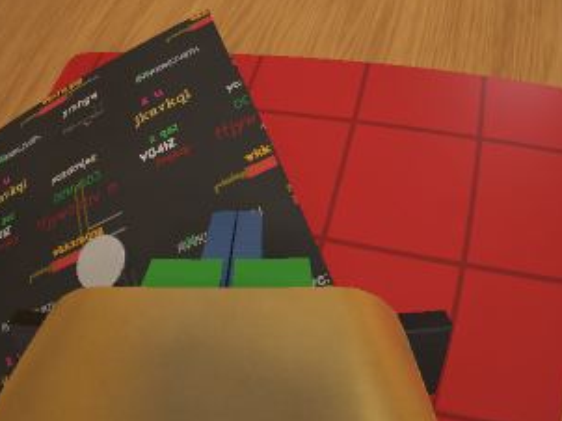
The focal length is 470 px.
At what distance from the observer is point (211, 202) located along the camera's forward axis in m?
0.156

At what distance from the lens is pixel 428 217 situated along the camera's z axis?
169 mm

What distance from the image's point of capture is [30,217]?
17.6cm

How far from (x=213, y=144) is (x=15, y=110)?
0.583 ft

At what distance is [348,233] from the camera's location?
0.572 feet

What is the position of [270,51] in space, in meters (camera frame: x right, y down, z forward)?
(-0.005, -0.079, 0.221)

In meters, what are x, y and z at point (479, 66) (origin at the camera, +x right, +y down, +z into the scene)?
(0.089, -0.064, 0.189)

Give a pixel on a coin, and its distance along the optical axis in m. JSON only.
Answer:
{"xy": [101, 261], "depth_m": 0.156}

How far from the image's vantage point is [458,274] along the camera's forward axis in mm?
157

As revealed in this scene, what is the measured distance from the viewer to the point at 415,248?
0.165 meters

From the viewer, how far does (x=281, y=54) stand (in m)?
0.219

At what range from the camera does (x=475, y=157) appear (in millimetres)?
173
